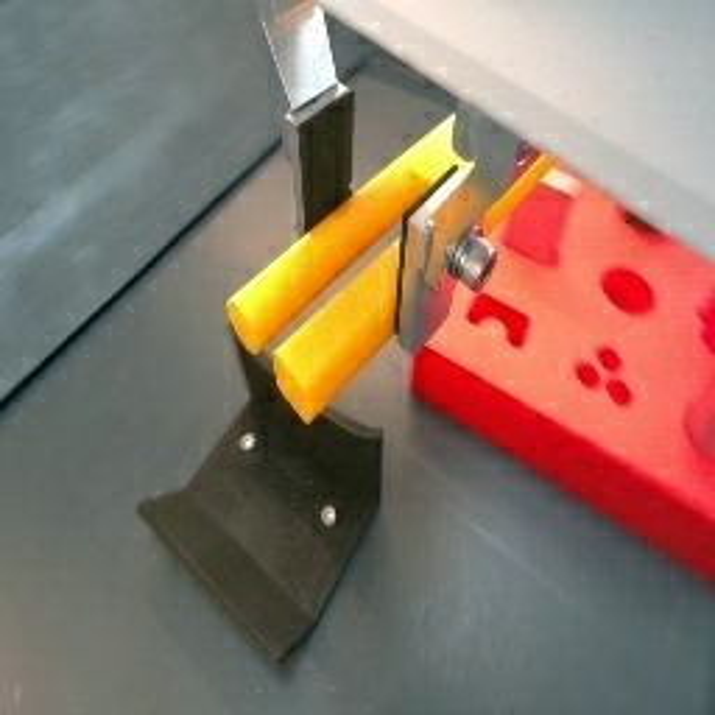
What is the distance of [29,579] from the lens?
295 millimetres

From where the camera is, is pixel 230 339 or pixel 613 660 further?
pixel 230 339

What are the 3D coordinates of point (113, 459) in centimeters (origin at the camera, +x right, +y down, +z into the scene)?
(-18.3, 6.0, 33.5)

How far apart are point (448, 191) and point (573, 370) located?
227 mm

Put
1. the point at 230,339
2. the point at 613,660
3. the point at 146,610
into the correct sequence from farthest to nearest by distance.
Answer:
the point at 230,339 > the point at 146,610 > the point at 613,660

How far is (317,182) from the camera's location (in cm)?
14.6

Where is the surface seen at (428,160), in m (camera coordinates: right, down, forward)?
(0.031, -0.057, 0.167)

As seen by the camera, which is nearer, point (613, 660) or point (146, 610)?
point (613, 660)

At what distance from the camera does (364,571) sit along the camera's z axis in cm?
28.9

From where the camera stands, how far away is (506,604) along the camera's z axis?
0.275m

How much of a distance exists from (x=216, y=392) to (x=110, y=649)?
0.151 metres

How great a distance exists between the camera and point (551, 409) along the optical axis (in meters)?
0.281

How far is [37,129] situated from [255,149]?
8.07 inches

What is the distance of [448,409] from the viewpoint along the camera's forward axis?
33.7 centimetres

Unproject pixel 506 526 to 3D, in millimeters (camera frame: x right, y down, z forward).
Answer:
(108, 87, 298)

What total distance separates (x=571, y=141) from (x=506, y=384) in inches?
9.48

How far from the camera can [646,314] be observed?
0.314 m

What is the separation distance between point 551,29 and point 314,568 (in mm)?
267

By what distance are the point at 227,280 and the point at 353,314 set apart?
0.312 m

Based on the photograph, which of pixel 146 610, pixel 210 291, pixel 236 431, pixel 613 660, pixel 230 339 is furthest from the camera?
pixel 210 291

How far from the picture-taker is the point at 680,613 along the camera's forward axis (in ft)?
0.880

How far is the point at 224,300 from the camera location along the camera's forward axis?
40.6 centimetres

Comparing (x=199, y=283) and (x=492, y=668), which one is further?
(x=199, y=283)
